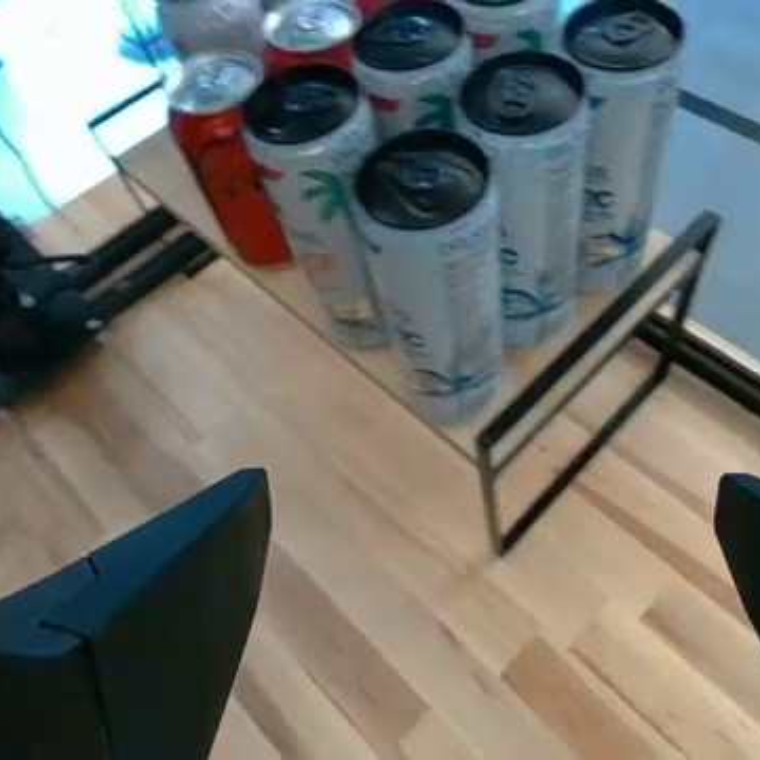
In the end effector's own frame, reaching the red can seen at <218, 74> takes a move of 13.7 cm to the left, 8.2 cm up and 31.3 cm forward.
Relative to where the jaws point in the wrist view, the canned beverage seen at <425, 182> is 3.4 cm up.
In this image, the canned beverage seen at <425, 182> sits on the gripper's left.
